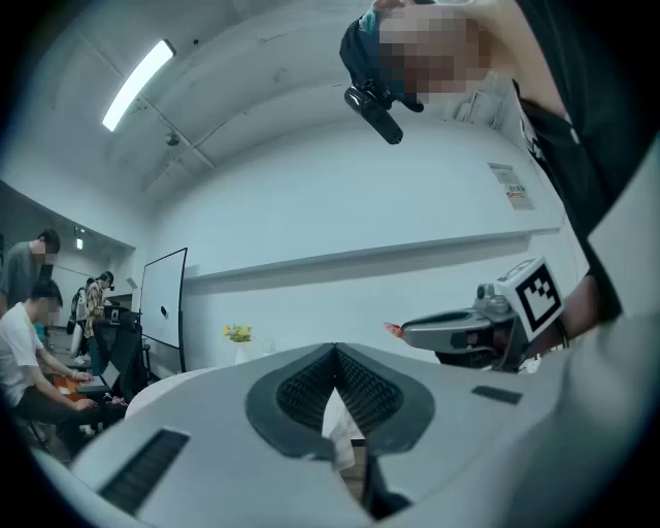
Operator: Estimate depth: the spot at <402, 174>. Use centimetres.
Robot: ~104 centimetres.
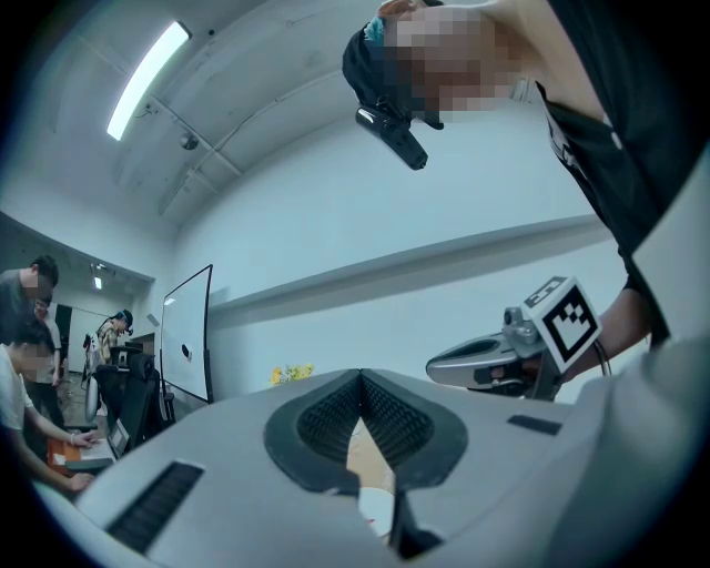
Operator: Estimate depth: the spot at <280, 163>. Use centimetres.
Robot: ~129 centimetres.
